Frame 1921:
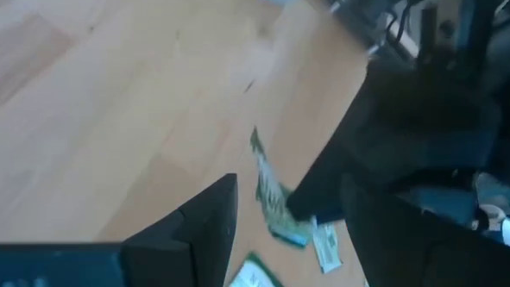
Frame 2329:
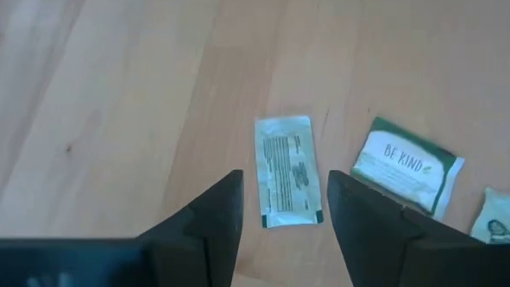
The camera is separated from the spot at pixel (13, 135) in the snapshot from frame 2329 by 17.3 cm.
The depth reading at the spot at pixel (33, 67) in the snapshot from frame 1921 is 18.9 cm.
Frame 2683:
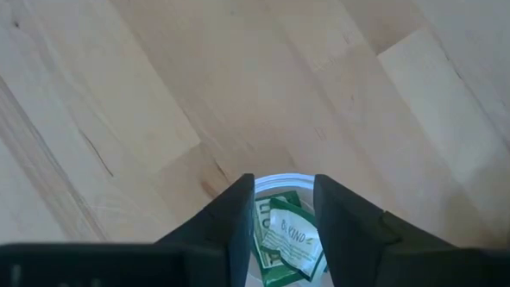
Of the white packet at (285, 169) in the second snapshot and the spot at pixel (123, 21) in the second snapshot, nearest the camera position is the white packet at (285, 169) in the second snapshot.
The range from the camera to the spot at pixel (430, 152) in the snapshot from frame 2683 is 20.7 cm.
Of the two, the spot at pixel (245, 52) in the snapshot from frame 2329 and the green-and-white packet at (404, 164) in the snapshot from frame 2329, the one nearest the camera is the green-and-white packet at (404, 164) in the snapshot from frame 2329.
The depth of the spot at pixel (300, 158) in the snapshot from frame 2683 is 20.5 cm.
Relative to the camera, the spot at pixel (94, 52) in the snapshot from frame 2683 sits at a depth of 20.3 cm.
